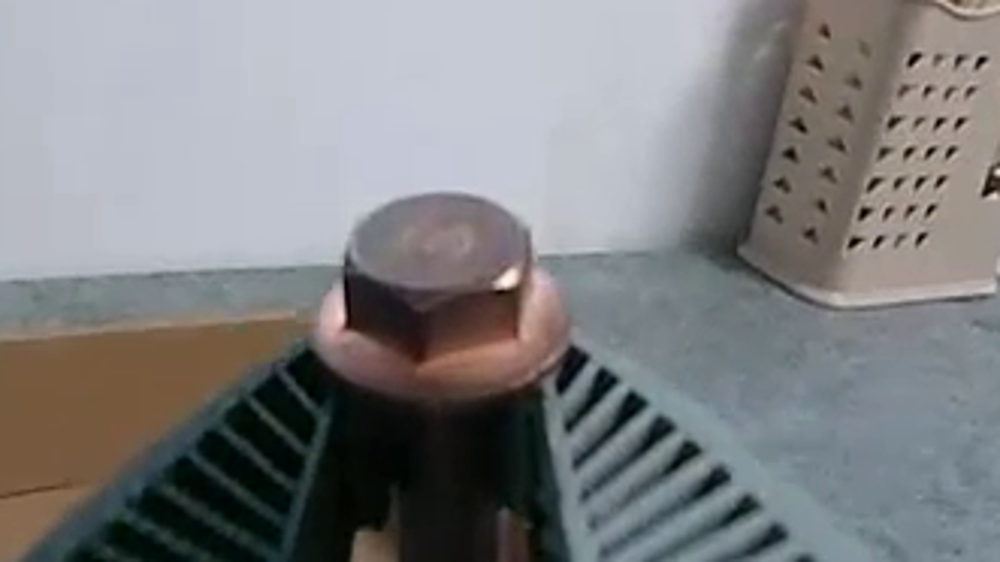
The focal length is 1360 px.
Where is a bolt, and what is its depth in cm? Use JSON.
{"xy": [445, 303], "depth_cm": 11.0}
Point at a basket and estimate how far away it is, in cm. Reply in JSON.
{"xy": [907, 128], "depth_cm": 66.1}
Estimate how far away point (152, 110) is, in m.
0.515
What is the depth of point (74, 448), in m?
0.382
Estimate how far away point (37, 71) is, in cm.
48.5
